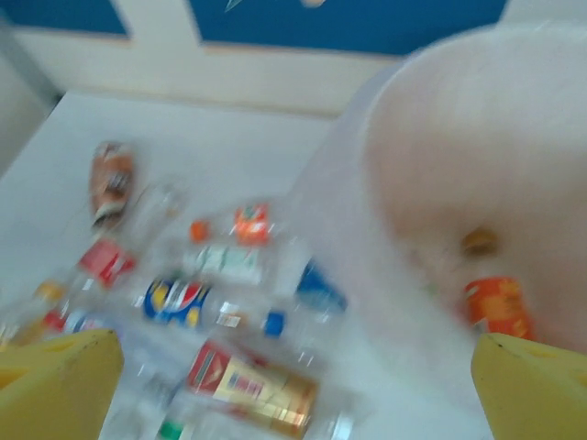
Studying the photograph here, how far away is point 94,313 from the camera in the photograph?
0.46 metres

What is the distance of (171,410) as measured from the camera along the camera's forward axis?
425mm

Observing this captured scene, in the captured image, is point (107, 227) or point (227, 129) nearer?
point (107, 227)

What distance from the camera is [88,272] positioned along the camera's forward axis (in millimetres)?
469

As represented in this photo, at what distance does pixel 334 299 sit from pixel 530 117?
0.27 m

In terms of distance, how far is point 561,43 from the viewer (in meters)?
0.26

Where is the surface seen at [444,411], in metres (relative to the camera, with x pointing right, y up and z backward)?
(0.171, -0.214, -0.399)

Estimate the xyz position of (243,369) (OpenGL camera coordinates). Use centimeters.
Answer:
(-5.2, -16.1, -38.6)

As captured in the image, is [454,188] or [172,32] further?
[172,32]

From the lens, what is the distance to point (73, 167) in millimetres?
638

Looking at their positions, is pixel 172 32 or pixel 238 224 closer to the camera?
pixel 238 224

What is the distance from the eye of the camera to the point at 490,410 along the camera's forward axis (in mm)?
87

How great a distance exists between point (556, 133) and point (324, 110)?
388 mm

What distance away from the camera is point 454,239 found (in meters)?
0.48

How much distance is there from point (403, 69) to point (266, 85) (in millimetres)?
398

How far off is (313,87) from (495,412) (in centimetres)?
57.2

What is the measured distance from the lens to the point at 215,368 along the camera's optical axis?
38.9 centimetres
